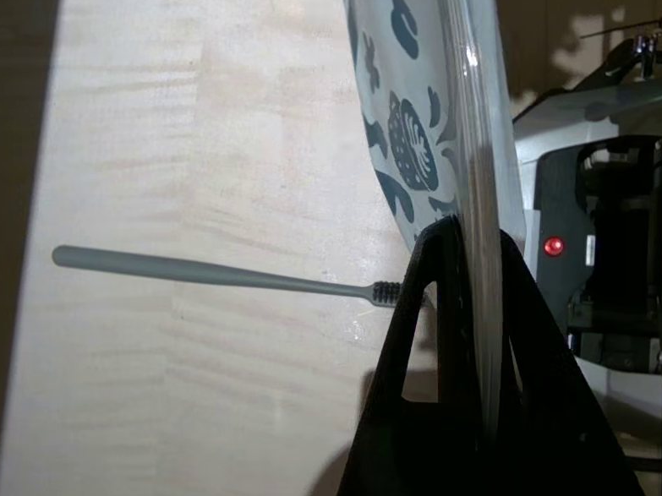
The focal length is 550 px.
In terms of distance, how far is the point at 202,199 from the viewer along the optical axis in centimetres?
27.8

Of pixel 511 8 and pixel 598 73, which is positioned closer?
pixel 598 73

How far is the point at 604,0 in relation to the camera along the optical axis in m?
0.963

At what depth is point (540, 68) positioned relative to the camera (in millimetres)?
977

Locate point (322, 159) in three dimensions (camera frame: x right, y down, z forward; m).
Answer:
(-0.003, -0.042, 0.267)

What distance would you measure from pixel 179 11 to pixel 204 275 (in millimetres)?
133

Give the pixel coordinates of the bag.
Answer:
[415, 111]

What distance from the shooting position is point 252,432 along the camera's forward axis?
0.263 m

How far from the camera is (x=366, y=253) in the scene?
10.18 inches

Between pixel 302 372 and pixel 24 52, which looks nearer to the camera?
pixel 302 372

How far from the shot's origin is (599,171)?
771 millimetres

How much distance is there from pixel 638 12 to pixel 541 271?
1.987ft

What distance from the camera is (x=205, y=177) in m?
0.278

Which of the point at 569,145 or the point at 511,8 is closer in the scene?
the point at 569,145

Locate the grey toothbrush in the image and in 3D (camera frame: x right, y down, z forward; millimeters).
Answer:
(212,273), at (-55, 12, 272)

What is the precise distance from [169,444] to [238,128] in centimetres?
15.4

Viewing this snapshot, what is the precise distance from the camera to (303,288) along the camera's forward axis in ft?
0.858

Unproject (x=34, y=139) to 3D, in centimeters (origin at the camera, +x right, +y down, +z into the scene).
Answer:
(-14.6, -5.4, 29.9)

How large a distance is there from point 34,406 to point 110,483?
5.3cm
